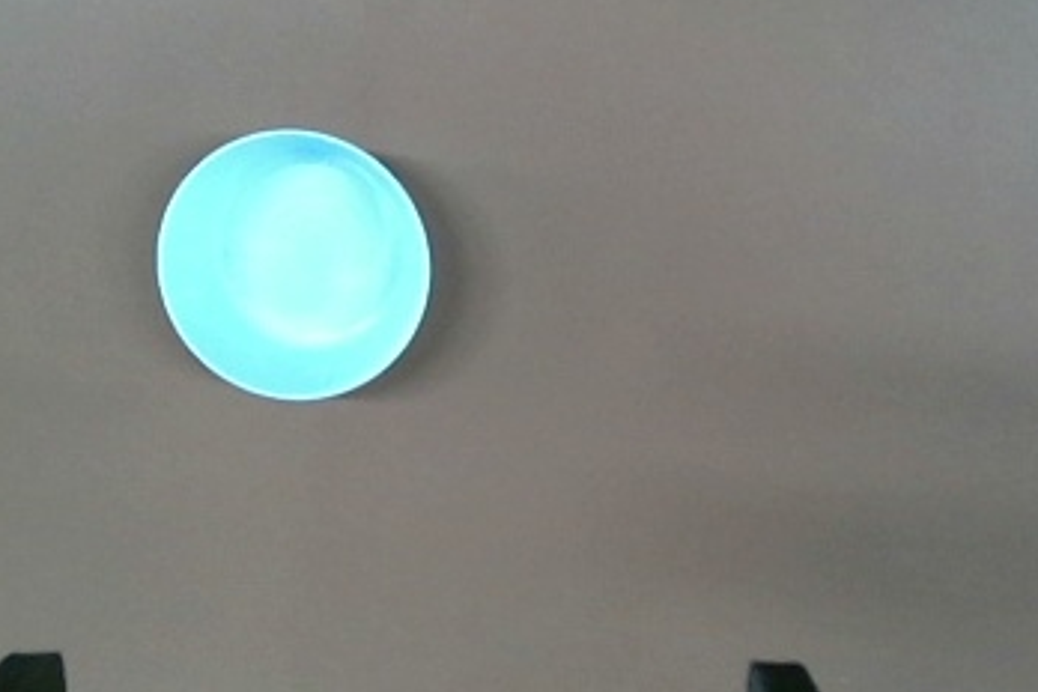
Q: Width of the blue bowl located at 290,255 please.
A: In reality, the blue bowl located at 290,255 is 120 mm wide.
